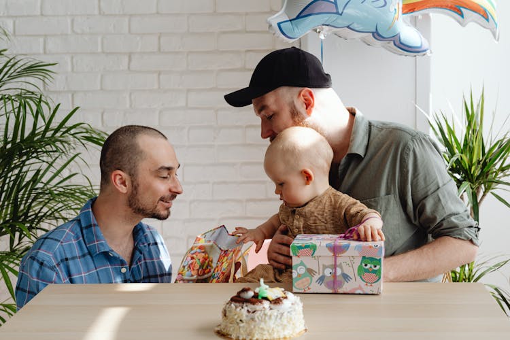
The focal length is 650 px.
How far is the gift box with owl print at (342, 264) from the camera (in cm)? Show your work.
Endpoints: (291, 263), (382, 265)
Actual size ≈ 20.0 cm
Apparent size = √((382 − 291)² + (265 − 263)²) = 91 px
Distance from the camera = focal length × actual size / apparent size = 650 × 20.0 / 91 = 142.9 cm
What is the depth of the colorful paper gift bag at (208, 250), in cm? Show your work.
Endpoints: (174, 282), (243, 243)
Actual size ≈ 24.4 cm
Apparent size = √((243 − 174)² + (282 − 243)²) = 79 px
Distance from the camera = focal length × actual size / apparent size = 650 × 24.4 / 79 = 200.8 cm
